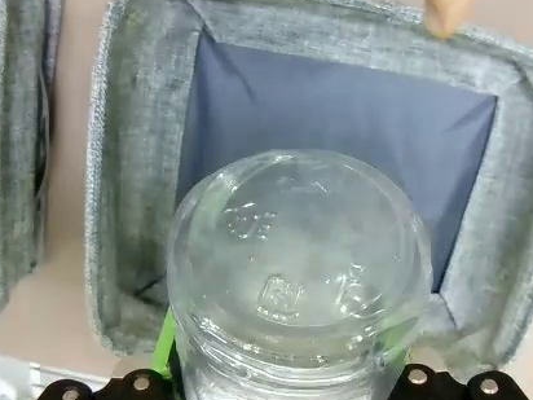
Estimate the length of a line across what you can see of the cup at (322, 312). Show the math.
True span ≈ 5.9 cm
Edges: (173, 315), (425, 311)
Span in pixels = √((425 − 173)² + (315 − 311)²) = 252 px
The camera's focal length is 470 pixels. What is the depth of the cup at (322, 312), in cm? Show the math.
Distance from the camera = focal length × true span ÷ span in pixels = 470 × 5.9 ÷ 252 = 11.0 cm
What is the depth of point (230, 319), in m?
0.100
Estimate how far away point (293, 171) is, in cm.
11.9
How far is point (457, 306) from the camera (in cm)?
33.3
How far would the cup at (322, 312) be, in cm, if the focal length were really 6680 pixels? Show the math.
Distance from the camera = focal length × true span ÷ span in pixels = 6680 × 5.9 ÷ 252 = 156.4 cm
